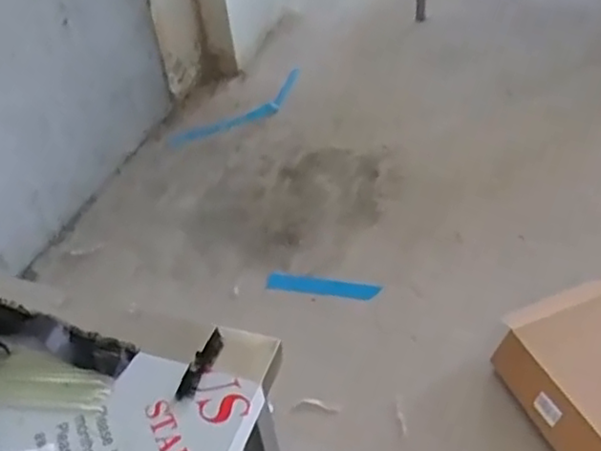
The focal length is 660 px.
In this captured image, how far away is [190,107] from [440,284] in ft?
3.063

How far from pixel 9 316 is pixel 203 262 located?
693 mm

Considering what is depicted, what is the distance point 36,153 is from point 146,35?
42.0 centimetres

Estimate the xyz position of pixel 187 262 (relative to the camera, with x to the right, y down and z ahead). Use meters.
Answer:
(-0.239, 0.078, 1.425)

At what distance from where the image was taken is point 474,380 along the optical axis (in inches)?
43.75

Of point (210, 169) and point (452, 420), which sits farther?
point (210, 169)

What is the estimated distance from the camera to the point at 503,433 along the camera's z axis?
1062mm

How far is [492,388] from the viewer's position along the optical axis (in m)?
1.110

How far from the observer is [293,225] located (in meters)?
1.516

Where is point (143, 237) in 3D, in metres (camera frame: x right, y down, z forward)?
(-0.344, 0.026, 1.479)

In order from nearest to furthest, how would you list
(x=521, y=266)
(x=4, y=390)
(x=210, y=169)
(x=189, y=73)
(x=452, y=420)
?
(x=4, y=390), (x=452, y=420), (x=521, y=266), (x=210, y=169), (x=189, y=73)

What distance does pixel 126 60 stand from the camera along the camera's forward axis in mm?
1604

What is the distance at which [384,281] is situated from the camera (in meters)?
1.316

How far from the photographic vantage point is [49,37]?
143.0 centimetres

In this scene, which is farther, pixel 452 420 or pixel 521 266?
pixel 521 266

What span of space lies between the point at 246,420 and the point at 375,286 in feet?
2.350

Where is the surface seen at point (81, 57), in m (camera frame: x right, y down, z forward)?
(-0.486, -0.373, 1.504)

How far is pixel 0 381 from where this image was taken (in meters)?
0.687

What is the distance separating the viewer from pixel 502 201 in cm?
146.9

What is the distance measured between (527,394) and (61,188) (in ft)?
3.530

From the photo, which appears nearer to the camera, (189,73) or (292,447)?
(292,447)

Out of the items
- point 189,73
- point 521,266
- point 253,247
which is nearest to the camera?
point 521,266

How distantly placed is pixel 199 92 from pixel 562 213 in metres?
1.058
